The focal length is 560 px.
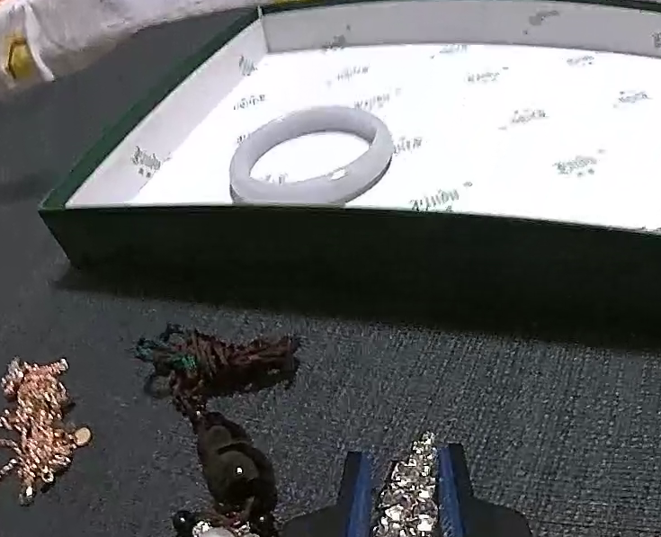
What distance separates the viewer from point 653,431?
117 millimetres

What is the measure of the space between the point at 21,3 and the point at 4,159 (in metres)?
0.61

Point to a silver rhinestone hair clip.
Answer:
(400, 534)

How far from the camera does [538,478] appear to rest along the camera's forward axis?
117mm

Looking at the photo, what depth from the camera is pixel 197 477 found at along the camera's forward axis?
0.454ft

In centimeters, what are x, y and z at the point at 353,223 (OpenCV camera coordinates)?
(0.6, -1.2, 14.7)

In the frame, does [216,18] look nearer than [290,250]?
No

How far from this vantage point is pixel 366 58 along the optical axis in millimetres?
307

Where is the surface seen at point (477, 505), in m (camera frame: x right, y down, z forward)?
(0.026, 0.043, 0.091)

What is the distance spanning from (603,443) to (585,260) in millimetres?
46

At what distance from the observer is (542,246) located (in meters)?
0.13

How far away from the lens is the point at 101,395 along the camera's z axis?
0.549ft

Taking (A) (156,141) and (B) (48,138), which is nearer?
(A) (156,141)

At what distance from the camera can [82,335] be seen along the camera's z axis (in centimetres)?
19.0

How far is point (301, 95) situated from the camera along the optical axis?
11.23 inches

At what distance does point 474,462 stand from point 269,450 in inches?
2.11

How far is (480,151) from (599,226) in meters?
0.10

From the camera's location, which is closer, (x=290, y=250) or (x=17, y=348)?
(x=290, y=250)
